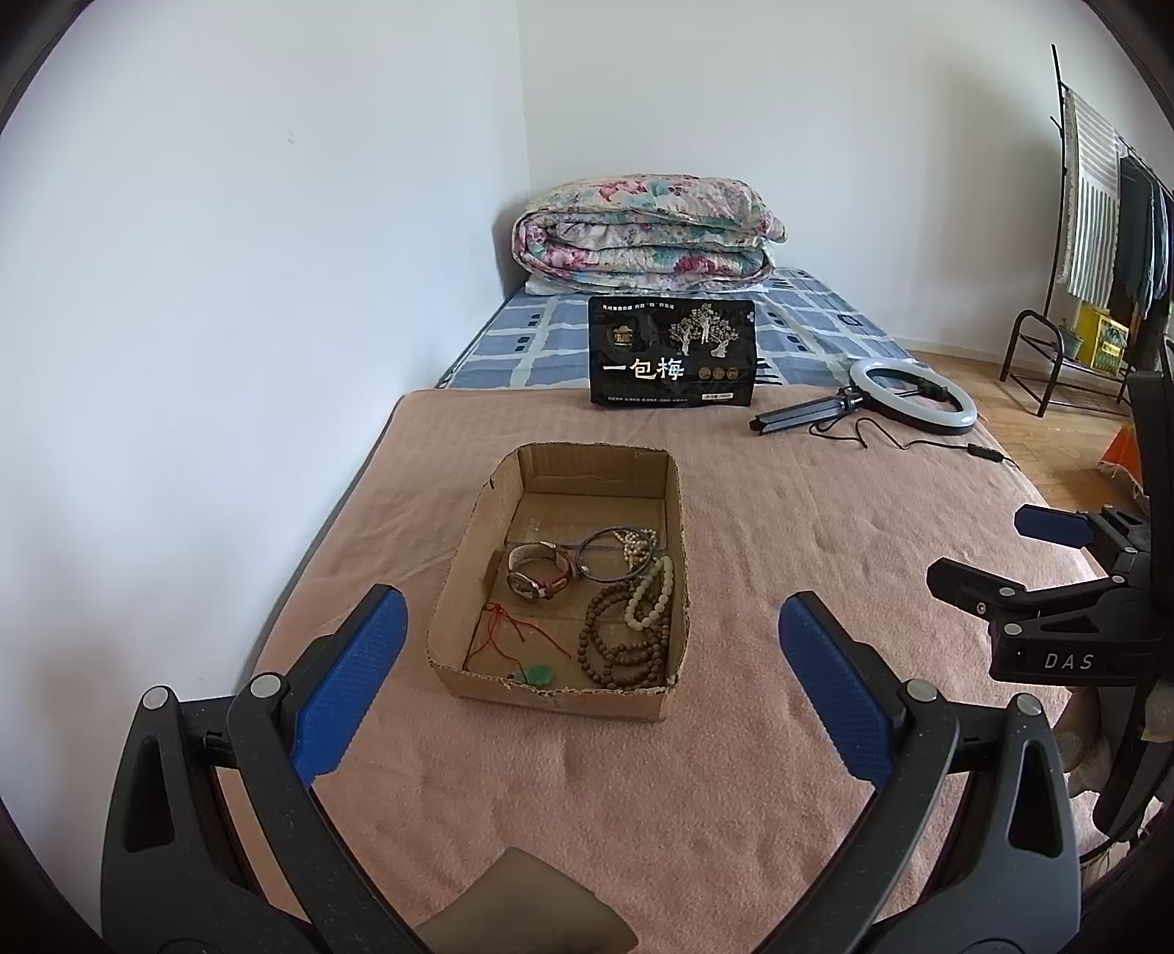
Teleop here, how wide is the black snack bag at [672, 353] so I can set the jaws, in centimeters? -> About 15.2 centimeters, judging by the image.
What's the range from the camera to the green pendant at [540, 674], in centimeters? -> The green pendant at [540, 674] sits about 31.2 centimeters away.
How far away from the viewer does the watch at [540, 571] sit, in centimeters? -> Looks like 40.3 centimeters.
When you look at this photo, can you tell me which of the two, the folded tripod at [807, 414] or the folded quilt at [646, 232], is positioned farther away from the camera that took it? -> The folded quilt, it's more distant.
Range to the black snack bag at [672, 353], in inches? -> Maybe 23.7 inches.
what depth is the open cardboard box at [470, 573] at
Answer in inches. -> Its depth is about 14.2 inches.
